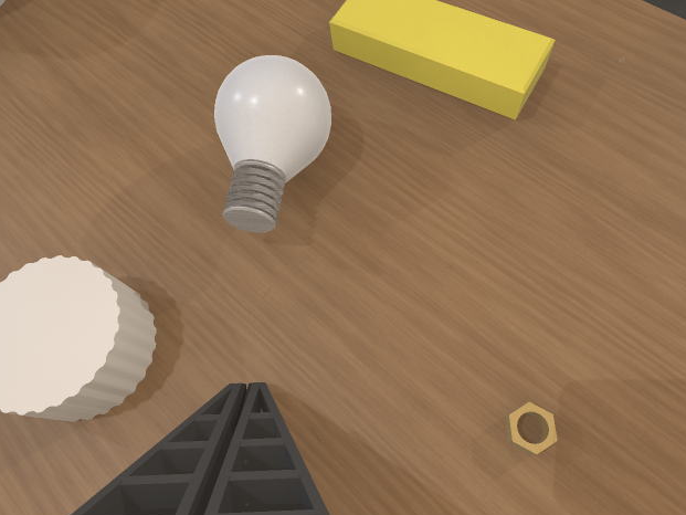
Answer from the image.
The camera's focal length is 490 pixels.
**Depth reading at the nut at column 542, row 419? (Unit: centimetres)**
11.1 cm

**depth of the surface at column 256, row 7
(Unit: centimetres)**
17.7 cm

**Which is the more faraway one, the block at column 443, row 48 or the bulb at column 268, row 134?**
the block

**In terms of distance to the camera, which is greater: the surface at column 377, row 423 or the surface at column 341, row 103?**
the surface at column 341, row 103

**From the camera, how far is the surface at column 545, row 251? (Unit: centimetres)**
13.0 cm

